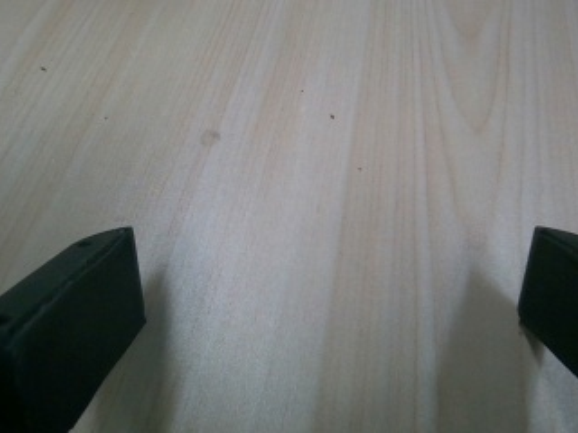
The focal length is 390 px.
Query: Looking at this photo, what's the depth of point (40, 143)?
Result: roughly 11.8 centimeters
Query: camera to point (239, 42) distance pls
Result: roughly 14.0 centimeters
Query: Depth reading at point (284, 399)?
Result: roughly 8.6 centimeters
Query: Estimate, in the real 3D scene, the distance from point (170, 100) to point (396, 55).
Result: roughly 7.9 centimeters
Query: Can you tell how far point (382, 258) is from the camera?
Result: roughly 10.1 centimeters
